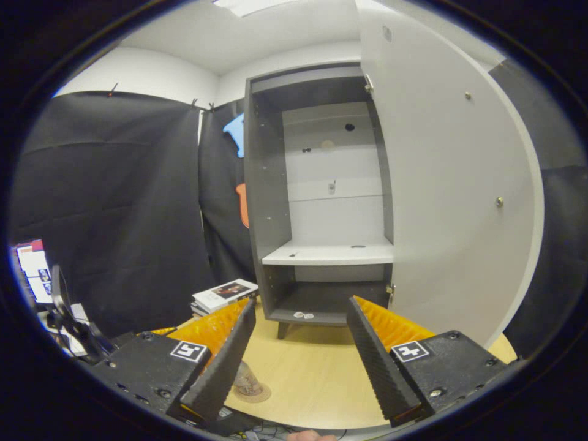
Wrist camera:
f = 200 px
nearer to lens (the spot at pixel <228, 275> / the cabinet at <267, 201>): the cabinet at <267, 201>
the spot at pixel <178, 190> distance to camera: 36 in
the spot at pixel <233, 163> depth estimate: 40 in
